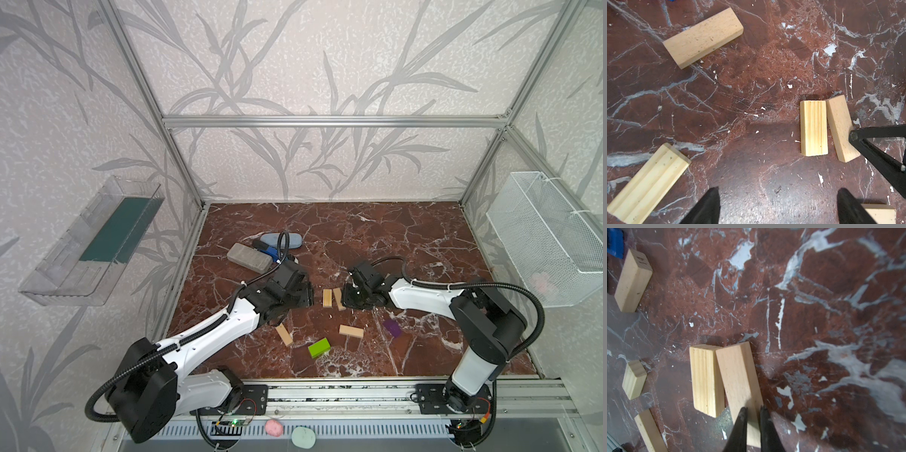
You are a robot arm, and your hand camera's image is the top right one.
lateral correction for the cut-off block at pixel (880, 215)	right
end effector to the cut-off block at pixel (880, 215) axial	8 centimetres
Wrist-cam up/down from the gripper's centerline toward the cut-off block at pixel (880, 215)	down
